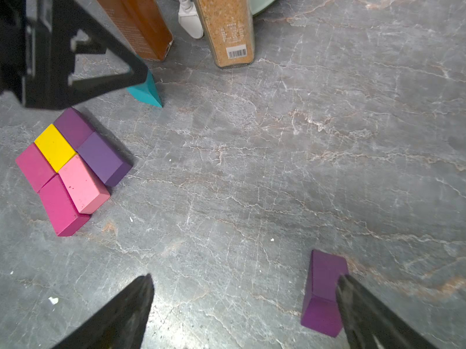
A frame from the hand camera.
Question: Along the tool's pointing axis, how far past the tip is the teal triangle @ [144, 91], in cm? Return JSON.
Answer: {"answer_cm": 17.7}

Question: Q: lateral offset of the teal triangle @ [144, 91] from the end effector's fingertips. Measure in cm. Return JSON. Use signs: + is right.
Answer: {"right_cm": -11.7}

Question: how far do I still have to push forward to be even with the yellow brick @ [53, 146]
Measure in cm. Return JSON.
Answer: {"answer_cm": 16.0}

